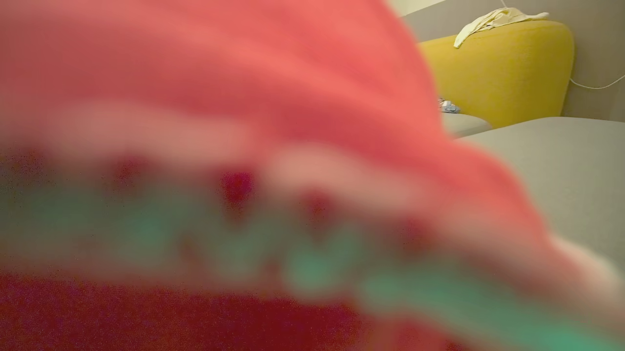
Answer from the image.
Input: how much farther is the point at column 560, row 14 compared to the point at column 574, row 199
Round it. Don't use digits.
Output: Fifty-five centimetres.
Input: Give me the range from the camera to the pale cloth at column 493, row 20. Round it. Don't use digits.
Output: One hundred centimetres.
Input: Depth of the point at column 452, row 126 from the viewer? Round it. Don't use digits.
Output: Eighty-seven centimetres.
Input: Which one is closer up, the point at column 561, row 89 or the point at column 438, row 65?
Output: The point at column 561, row 89.
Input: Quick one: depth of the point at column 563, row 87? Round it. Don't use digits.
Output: Ninety-one centimetres.
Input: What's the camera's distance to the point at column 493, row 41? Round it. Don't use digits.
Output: Ninety-two centimetres.
